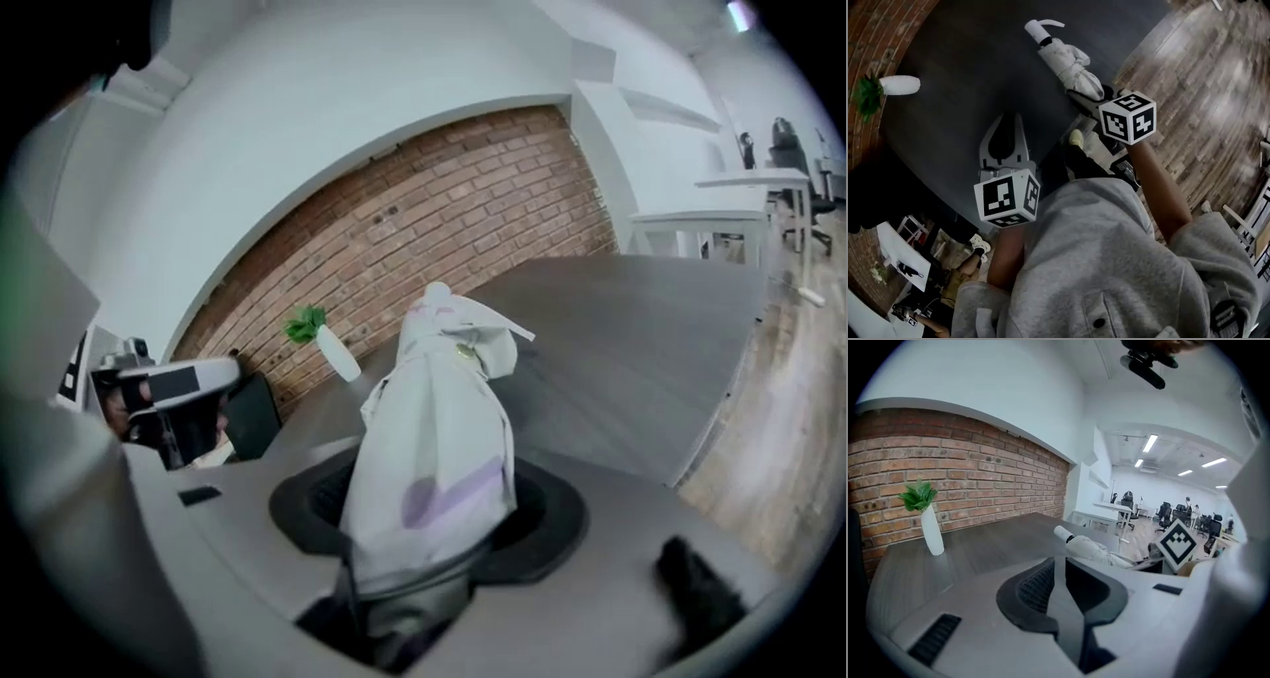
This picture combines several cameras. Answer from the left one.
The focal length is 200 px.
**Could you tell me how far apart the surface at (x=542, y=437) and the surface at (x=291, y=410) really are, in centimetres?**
118.9 centimetres.

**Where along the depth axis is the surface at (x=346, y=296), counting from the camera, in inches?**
31.5 inches.

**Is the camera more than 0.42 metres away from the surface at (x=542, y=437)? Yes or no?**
No.

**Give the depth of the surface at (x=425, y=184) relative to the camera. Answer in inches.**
27.4 inches.

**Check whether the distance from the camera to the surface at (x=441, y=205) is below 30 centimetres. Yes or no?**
No.

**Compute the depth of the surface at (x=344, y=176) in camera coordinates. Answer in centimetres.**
65.1 centimetres.

